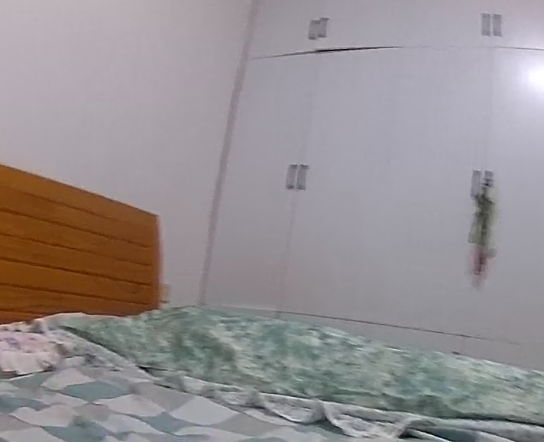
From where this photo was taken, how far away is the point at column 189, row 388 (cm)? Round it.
It's about 112 cm away.

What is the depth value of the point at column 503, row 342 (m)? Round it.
That's 2.07 m.

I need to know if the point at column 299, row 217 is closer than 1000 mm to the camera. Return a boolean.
False

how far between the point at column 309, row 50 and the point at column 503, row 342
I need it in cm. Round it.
I get 171 cm.

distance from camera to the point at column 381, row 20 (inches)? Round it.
106 in, roughly.

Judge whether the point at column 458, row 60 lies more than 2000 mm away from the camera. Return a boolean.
True

